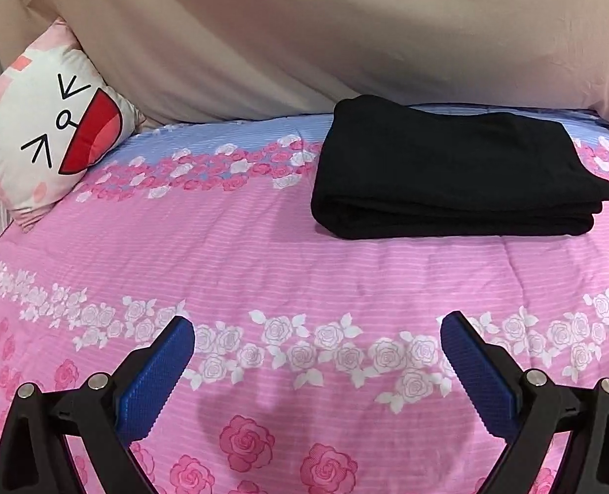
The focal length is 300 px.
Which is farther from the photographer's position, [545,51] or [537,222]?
[545,51]

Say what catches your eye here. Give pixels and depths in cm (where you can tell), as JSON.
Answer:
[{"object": "beige drape", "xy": [342, 6], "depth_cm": 28.1}, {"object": "pink rose-print bedspread", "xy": [297, 281], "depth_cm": 25.8}, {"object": "cat-face cushion", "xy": [46, 133]}]

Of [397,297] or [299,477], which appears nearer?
[299,477]

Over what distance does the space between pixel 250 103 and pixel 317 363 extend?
1.481ft

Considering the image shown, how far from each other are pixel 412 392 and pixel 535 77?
47.0 cm

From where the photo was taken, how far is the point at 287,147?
1.413 feet

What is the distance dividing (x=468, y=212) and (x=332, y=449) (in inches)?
8.63

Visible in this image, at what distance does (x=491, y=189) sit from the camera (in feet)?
0.79

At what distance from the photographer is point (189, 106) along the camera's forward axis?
51.0 cm

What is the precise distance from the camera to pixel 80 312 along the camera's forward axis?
260 mm

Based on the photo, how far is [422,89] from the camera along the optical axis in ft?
1.29

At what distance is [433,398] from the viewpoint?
6.66 inches

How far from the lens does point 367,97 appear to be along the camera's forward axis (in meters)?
0.38

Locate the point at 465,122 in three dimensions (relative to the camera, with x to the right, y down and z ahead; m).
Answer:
(0.208, -0.159, 0.328)

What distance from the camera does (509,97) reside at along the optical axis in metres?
0.37

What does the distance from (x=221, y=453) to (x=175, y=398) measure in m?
0.06

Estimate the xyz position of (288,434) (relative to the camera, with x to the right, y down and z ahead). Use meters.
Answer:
(-0.011, 0.122, 0.169)

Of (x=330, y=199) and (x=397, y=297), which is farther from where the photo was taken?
(x=330, y=199)
